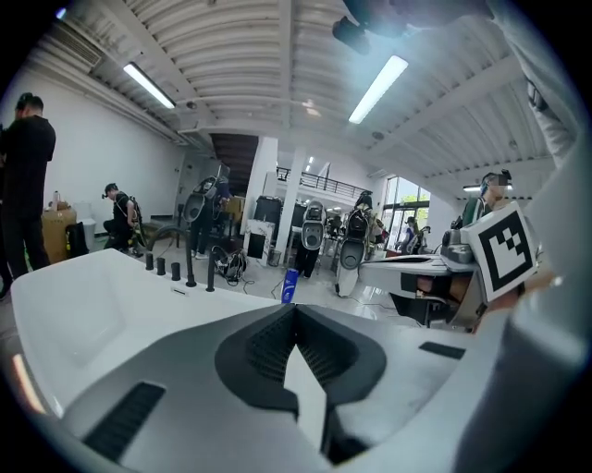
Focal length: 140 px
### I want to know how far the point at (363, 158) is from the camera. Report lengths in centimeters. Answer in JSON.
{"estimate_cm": 277.8}

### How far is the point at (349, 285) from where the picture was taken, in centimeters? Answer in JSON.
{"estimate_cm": 210.0}

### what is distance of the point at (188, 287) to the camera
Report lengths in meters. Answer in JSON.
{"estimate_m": 0.564}

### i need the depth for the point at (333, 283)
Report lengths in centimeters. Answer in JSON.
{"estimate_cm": 247.6}

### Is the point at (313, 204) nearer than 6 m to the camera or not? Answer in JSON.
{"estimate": true}

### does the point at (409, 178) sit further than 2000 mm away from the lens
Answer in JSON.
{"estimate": true}

